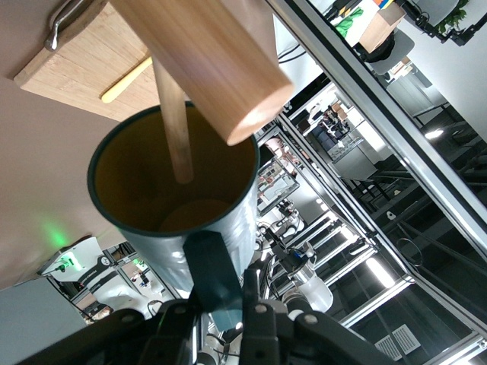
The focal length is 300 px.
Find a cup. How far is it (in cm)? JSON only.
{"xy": [156, 212], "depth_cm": 19.0}
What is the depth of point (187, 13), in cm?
7.2
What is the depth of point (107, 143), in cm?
14.2
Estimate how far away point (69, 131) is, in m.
0.525
